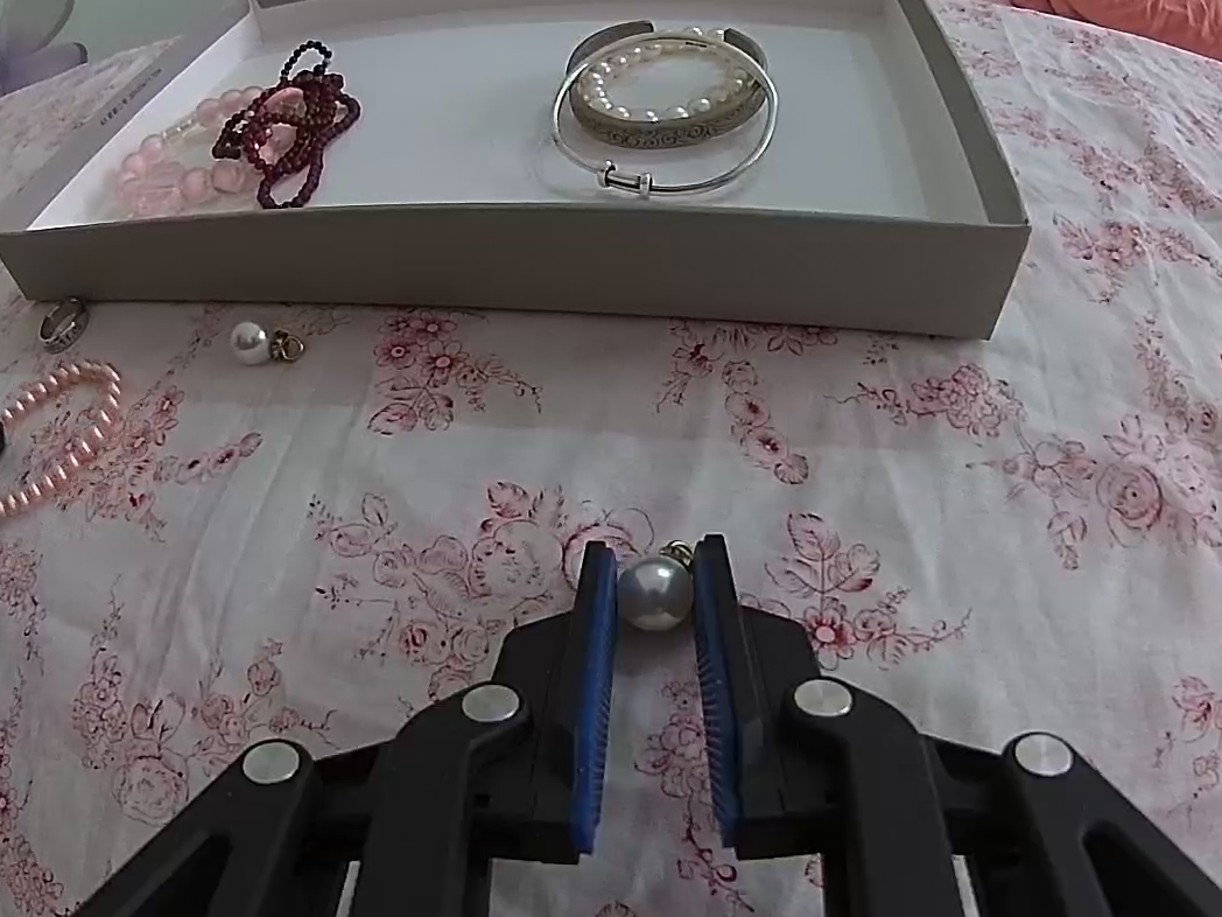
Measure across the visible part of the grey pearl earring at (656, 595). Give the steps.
Physical span: about 1.4 cm
Endpoints: (656, 551), (656, 631)
Apparent span = 631 - 551 = 80 px
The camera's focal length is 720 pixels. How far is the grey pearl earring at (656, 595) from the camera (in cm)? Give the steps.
Distance = focal length * physical span / apparent span = 720 * 1.4 / 80 = 12.6 cm
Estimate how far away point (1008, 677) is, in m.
0.112
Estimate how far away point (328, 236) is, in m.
0.158
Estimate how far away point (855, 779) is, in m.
0.060
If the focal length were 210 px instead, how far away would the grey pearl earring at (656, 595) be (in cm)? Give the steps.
Distance = focal length * physical span / apparent span = 210 * 1.4 / 80 = 3.7 cm
